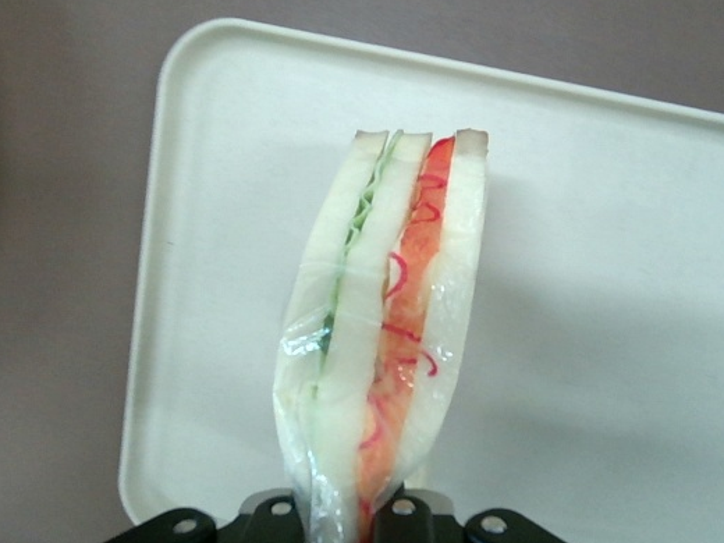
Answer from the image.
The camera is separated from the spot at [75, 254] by 28.4 cm.
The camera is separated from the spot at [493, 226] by 23.7 cm.
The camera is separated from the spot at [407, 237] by 14.4 cm.
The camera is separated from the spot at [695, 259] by 22.1 cm.
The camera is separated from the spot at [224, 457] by 28.5 cm.
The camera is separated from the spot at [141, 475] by 29.4 cm.
